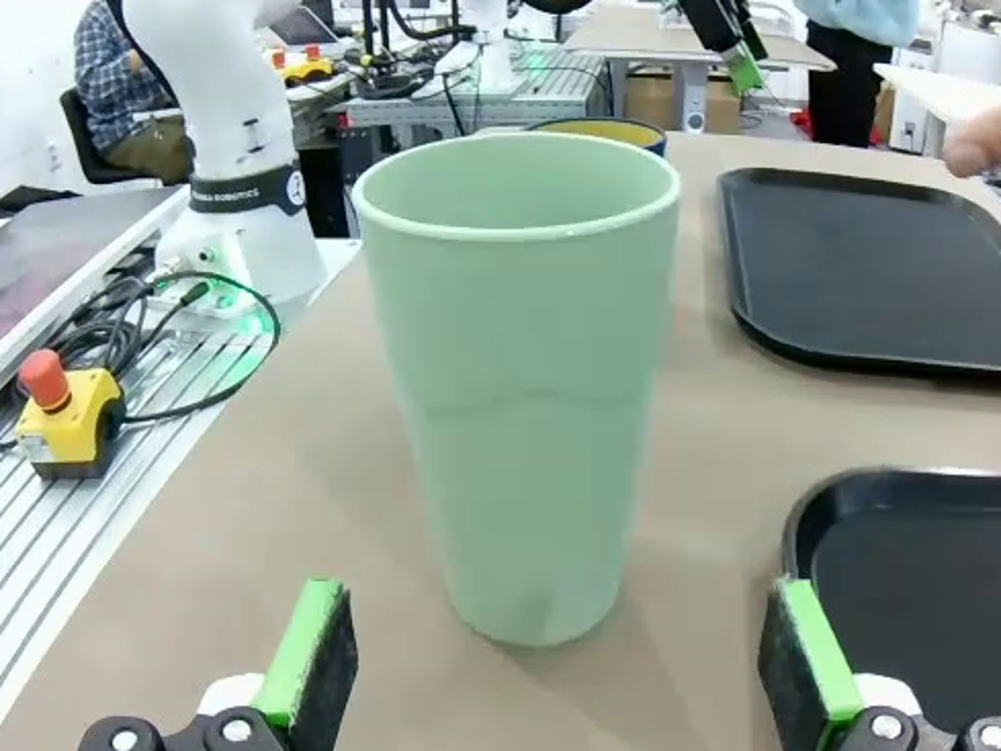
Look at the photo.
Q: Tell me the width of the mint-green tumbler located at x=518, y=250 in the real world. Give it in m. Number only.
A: 0.072
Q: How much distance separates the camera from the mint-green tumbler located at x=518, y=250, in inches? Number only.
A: 6.3
